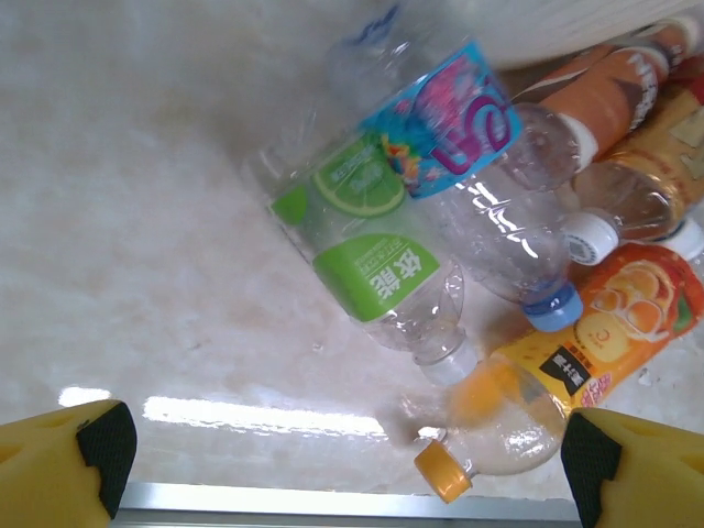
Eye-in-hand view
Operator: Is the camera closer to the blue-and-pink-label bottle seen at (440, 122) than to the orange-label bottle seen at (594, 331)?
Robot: yep
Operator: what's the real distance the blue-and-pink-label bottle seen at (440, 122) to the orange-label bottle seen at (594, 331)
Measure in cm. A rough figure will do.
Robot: 15
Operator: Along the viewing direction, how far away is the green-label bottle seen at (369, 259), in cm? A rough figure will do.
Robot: 20
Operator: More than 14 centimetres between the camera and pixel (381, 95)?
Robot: yep
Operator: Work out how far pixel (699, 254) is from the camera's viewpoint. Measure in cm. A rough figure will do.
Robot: 27
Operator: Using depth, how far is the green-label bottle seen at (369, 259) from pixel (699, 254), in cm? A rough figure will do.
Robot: 23
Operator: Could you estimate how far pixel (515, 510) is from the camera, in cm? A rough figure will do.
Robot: 31
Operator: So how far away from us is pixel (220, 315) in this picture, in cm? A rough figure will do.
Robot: 23
